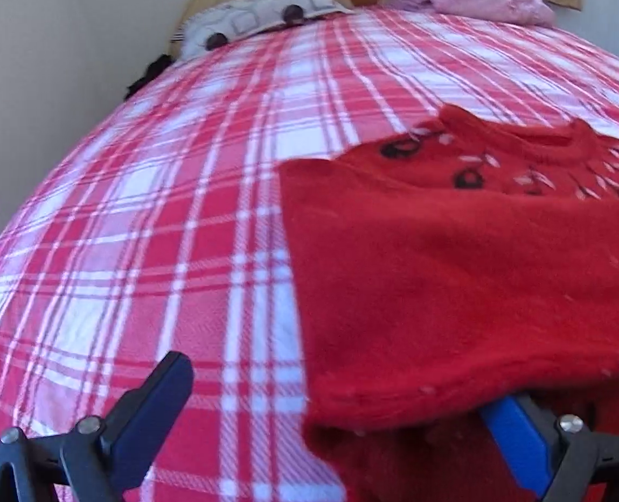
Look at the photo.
(1) Verify: the point at (51,214) has smaller depth from the camera than the point at (349,440).
Solution: no
(2) Quick one: depth of the point at (119,239)? Use inches. Number only.
Solution: 9.4
(3) Range to the point at (544,308)? Use inches. Number only.
Solution: 4.2
(4) In three-dimensional space, how far apart are the point at (349,440) and the point at (296,162)? Use inches. Number only.
Solution: 6.0
(5) How far does the camera sit from the point at (258,70)? Use inches. Number only.
Solution: 21.4
(6) Measure the straight-line distance from the point at (131,426) to the point at (258,70). Use inches. Number only.
Solution: 24.1
(7) Are the camera and the point at (131,426) separated by more than 2 in?
Solution: yes
(8) What's the distance from my viewpoint to the point at (296,162)? Use inches. Number only.
Solution: 7.6
